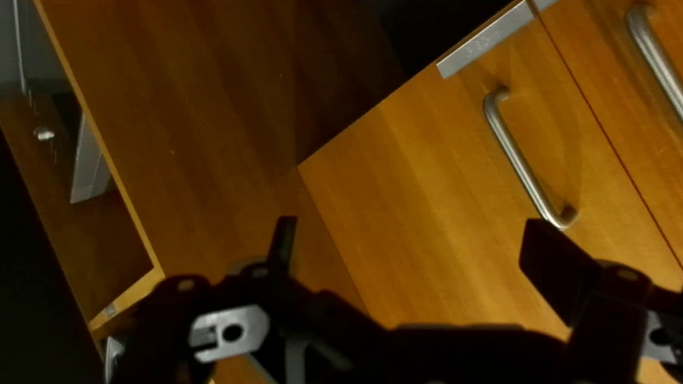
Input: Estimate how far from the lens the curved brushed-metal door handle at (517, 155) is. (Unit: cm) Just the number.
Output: 27.3
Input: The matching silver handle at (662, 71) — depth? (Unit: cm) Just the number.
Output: 20.5
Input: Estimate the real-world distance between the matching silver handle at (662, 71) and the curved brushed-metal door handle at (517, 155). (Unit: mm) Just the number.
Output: 87
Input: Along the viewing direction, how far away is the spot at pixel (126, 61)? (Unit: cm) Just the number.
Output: 42.0
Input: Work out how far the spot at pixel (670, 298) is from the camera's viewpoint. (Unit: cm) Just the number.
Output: 11.6
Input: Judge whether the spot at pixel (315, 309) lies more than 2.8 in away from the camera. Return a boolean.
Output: true
